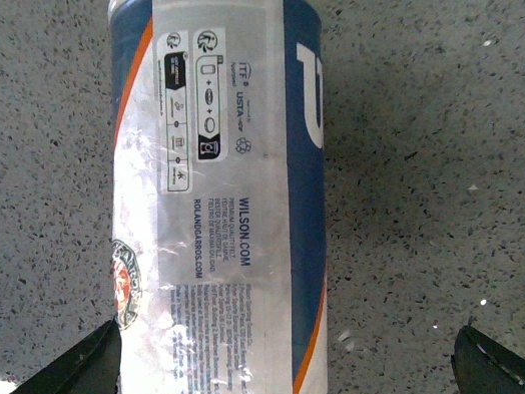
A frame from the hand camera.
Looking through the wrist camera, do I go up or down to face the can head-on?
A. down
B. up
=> B
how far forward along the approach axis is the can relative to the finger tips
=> 25 millimeters
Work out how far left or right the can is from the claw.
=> 15 millimeters left
